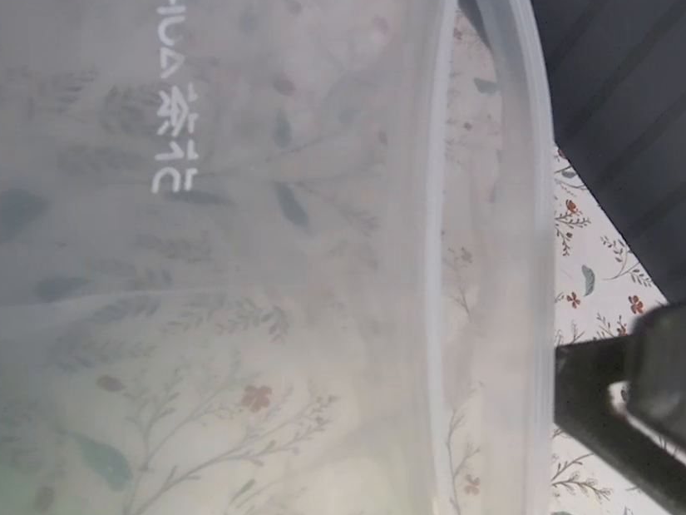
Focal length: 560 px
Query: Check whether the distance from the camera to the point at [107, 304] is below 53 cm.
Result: yep
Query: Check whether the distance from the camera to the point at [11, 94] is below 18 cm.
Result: nope
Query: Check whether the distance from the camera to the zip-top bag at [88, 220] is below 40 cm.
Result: yep
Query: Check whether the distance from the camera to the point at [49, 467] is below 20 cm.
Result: nope
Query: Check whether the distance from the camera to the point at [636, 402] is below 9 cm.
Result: yep
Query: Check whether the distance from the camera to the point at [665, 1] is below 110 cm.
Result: yep
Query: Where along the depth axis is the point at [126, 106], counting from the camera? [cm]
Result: about 34.9 cm
